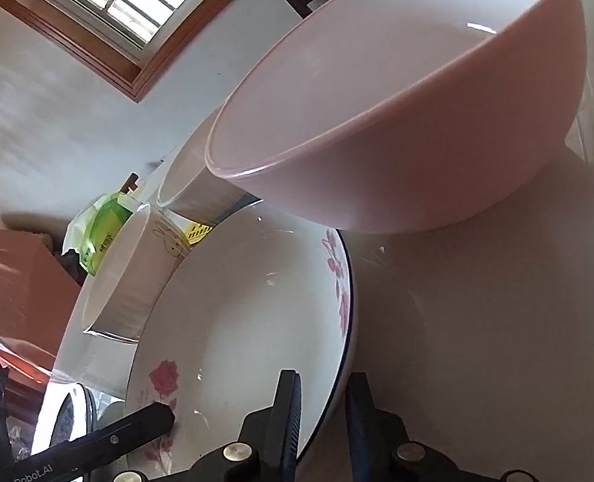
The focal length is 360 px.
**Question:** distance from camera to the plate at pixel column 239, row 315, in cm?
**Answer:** 21

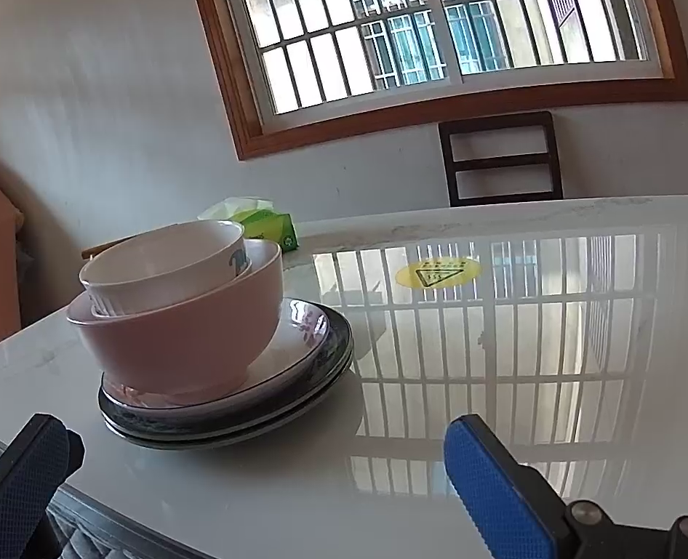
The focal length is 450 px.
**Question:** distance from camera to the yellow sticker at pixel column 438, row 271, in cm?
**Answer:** 49

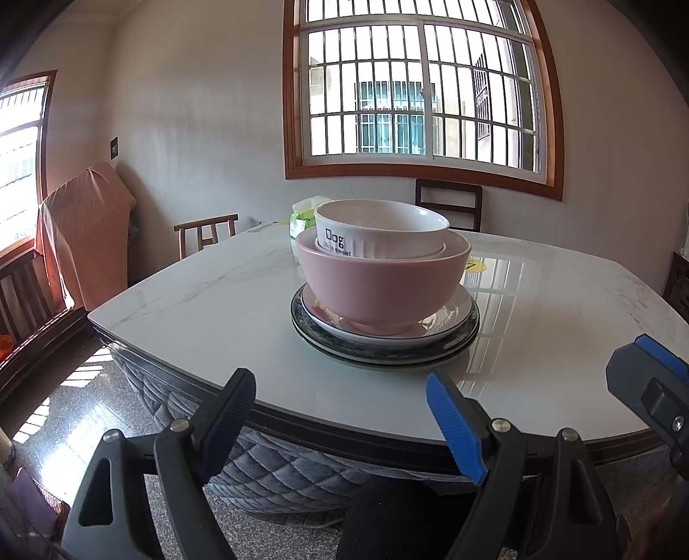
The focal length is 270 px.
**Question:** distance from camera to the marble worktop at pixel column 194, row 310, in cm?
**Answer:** 32

